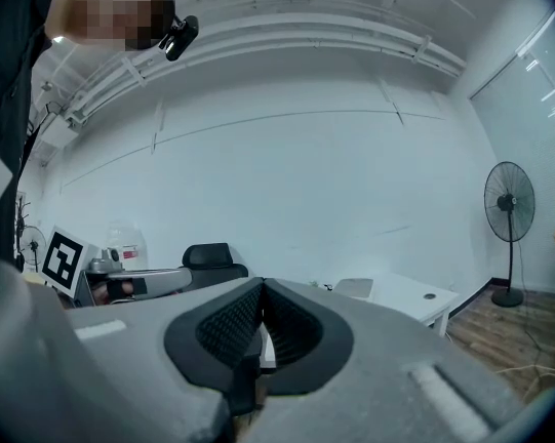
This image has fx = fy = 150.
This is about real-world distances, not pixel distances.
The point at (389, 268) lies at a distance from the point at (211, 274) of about 129.2 cm.
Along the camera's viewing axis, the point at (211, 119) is 112.9 cm out.
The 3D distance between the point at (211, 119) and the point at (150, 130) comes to 72.9 cm.
